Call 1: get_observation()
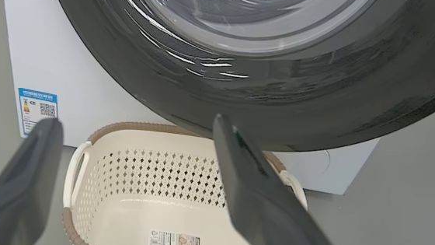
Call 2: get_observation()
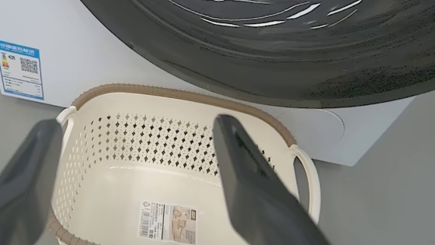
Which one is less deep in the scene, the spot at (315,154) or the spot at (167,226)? The spot at (167,226)
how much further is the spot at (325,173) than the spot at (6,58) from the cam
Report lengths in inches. 6.1 in
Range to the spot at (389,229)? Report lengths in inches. 24.0 in
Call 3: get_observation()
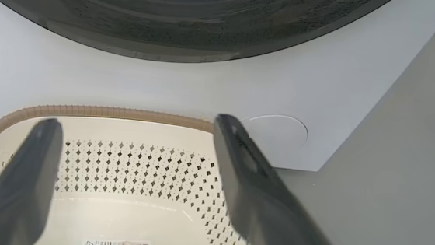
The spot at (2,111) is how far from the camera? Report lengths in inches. 16.4 in
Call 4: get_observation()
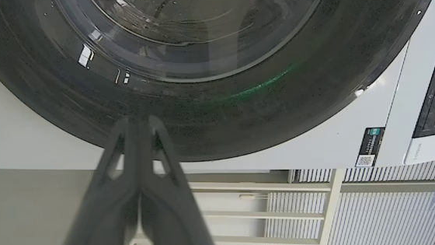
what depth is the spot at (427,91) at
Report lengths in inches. 17.4 in
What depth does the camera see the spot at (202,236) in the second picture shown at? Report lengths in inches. 20.3 in
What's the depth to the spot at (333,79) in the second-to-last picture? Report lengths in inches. 17.0 in
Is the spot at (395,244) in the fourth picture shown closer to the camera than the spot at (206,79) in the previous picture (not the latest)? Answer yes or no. No
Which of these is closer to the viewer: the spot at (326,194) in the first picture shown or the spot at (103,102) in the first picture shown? The spot at (103,102) in the first picture shown
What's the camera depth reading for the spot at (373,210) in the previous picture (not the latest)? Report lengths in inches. 23.2 in
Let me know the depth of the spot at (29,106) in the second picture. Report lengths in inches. 22.5 in
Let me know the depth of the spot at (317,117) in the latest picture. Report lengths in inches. 15.9 in
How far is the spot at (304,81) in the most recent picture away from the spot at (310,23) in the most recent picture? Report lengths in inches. 2.3 in
